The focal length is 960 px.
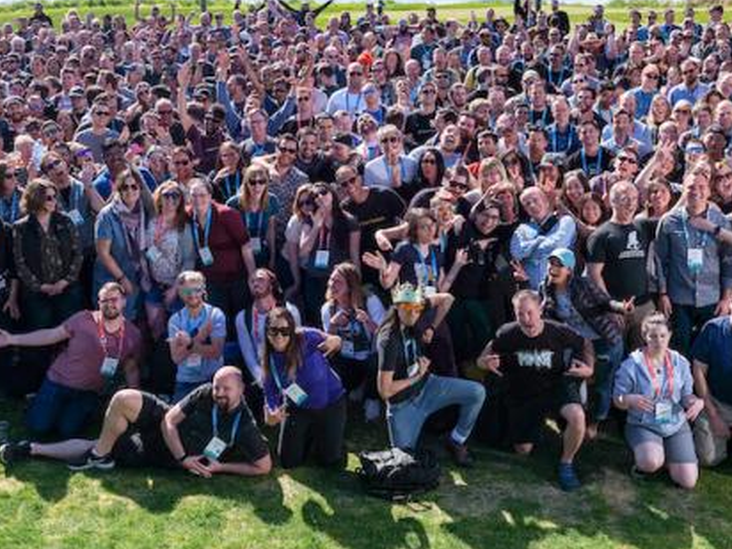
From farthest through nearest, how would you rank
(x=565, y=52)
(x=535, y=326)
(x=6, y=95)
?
(x=565, y=52), (x=6, y=95), (x=535, y=326)

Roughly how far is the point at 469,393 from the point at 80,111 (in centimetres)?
717

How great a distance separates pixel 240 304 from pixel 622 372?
311 cm

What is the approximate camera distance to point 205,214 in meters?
7.68

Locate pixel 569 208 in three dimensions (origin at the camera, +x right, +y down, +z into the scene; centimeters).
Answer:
(166, -54, 771)

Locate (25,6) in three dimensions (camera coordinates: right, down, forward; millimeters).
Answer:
(-14420, -11408, 41736)

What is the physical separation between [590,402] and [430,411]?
145cm

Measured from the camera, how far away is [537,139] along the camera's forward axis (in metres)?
9.15

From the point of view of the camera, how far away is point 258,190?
795 centimetres

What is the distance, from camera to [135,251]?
7.84 m

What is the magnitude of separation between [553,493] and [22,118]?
7791mm

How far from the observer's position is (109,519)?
6259 millimetres

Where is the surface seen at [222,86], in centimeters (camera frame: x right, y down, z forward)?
(-181, -239, 1231)

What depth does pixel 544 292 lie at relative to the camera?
7094 millimetres

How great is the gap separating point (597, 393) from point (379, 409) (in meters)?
1.72

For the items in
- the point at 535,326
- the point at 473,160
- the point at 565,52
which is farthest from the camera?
the point at 565,52

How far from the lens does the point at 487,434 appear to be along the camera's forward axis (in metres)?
7.19

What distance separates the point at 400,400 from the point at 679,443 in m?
1.99

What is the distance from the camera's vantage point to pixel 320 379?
684 centimetres

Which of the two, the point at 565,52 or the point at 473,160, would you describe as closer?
the point at 473,160

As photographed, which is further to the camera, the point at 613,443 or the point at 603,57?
the point at 603,57

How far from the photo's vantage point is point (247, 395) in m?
7.33
